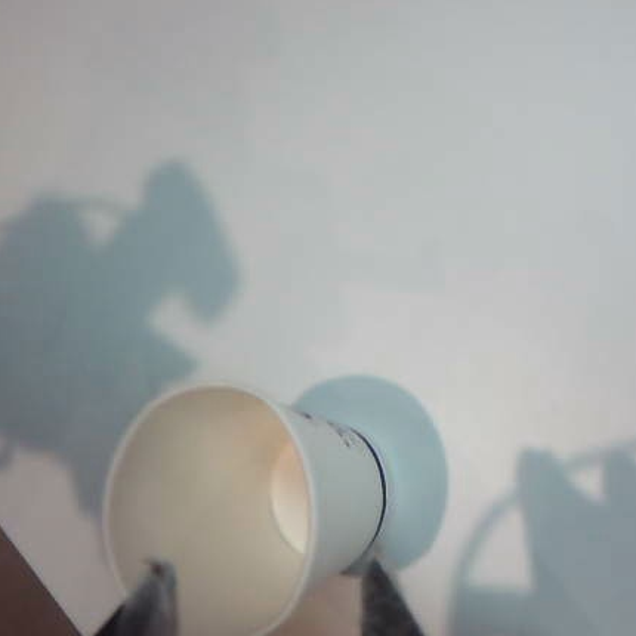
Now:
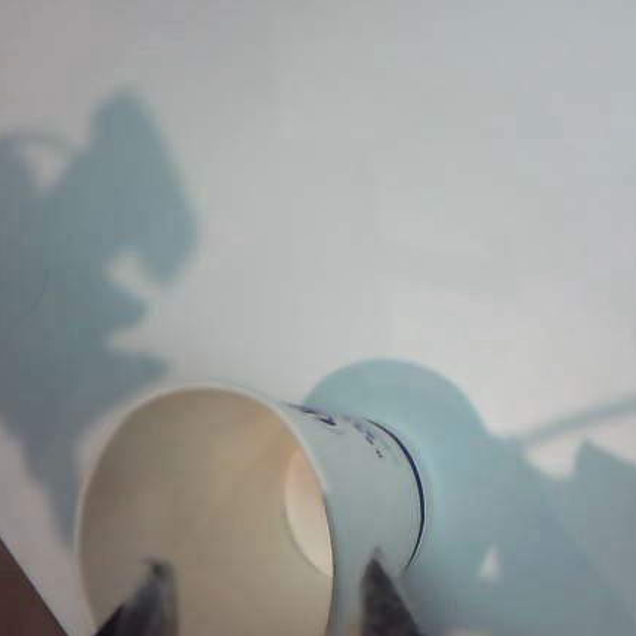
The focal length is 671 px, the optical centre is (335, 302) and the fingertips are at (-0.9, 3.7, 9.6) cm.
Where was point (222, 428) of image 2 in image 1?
[225, 424]
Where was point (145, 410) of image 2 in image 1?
[169, 404]
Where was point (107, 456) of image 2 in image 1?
[133, 444]
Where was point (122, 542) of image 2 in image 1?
[137, 524]
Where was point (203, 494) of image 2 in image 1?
[205, 484]
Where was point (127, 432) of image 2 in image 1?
[152, 424]
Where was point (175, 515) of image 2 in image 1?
[182, 500]
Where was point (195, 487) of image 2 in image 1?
[200, 477]
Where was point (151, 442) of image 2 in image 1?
[169, 434]
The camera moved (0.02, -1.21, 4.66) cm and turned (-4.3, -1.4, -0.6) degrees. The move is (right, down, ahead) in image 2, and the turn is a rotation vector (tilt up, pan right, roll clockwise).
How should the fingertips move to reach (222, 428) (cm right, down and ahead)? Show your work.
Match in image 1: (225, 424)
Lens distortion: small
With the camera's turn undone = (225, 424) rotated by (4.3, 1.4, 0.6) degrees = (242, 371)
Disparity in y = 371 - 428 = -57 px
Pixels from centre = 371 - 302 = 69 px
Depth = (focal length × move down - pixels from centre × move ahead) / disparity = (671 × (-1.21) - 69 × 4.66) / (-57) = (-811.91 - 321.54) / (-57) = -1133.45 / (-57) = 19.9 cm
Right of the camera = (x - centre x) × depth / focal length = (222 - 335) × 19.9 / 671 = -3.4 cm
Down from the camera = (y - centre y) × depth / focal length = (428 - 302) × 19.9 / 671 = 3.7 cm
Offset = (right, down, depth) - fingertips = (-3.4, 3.7, 19.9) - (-0.9, 3.7, 9.6) = (-2.5, 0.0, 10.3) cm
Between the fingers? no
